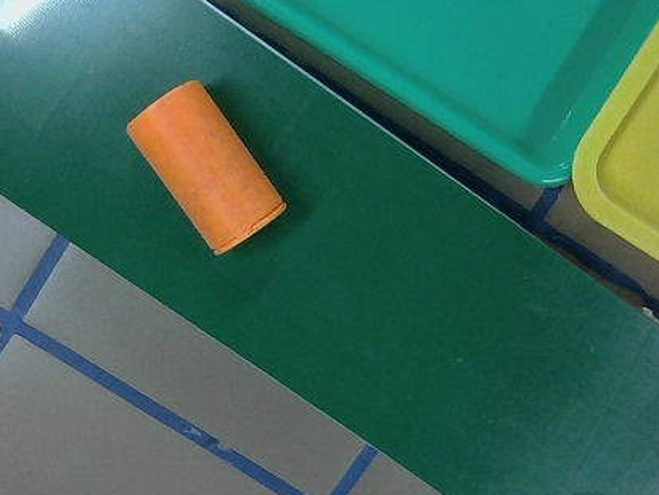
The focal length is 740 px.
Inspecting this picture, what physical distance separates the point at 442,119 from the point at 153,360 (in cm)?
24.1

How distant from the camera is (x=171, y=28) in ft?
1.28

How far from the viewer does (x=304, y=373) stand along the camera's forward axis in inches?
16.48

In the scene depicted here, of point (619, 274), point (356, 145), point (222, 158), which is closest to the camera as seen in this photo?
point (222, 158)

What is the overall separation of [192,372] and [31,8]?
242 millimetres

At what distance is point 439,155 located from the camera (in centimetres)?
47.9

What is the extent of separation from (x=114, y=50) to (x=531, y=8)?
0.26 m

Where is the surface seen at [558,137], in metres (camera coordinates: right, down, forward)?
(0.144, -0.069, 0.476)

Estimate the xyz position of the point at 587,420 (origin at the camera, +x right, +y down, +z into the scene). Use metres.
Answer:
(0.148, 0.099, 0.435)

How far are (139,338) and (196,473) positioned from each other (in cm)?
10.0

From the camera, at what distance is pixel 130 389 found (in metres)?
0.49

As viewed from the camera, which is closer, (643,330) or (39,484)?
(643,330)

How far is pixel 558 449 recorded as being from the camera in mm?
436

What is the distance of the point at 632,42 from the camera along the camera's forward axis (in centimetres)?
46.6

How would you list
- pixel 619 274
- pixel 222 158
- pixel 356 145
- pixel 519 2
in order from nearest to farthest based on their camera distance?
1. pixel 222 158
2. pixel 356 145
3. pixel 519 2
4. pixel 619 274

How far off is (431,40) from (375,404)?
22.5 cm

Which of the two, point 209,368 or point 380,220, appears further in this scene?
point 209,368

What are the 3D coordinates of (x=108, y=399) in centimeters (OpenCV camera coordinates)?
(-14.6, 10.1, 48.6)

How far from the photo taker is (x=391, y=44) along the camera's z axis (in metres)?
0.46

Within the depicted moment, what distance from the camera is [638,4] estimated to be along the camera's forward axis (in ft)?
1.55

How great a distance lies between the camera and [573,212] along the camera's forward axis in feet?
1.61

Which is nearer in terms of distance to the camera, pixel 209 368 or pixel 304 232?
pixel 304 232

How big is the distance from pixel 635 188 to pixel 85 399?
0.38 m
